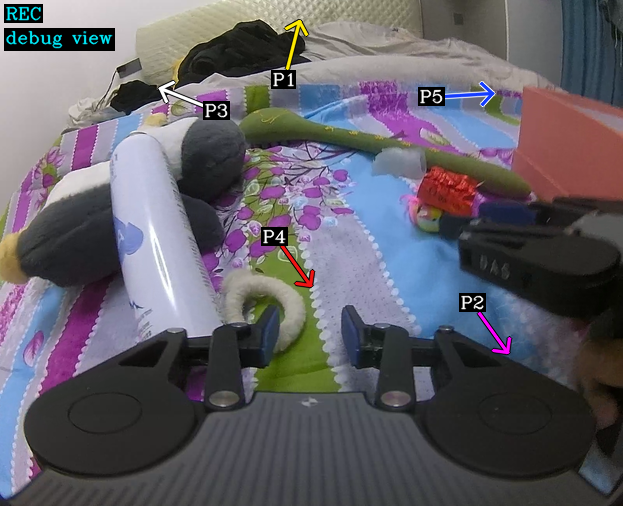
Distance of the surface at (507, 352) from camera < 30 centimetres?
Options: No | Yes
Yes
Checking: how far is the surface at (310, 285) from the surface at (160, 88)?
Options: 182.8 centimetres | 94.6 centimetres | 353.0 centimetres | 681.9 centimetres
182.8 centimetres
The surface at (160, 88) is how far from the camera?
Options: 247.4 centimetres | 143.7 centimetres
143.7 centimetres
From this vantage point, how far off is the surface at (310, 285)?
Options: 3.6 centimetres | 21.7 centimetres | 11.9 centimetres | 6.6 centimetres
21.7 centimetres
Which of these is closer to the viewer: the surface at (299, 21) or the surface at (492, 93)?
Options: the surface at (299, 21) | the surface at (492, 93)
the surface at (492, 93)
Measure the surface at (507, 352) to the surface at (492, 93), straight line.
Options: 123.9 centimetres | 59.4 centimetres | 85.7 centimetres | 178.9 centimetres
59.4 centimetres
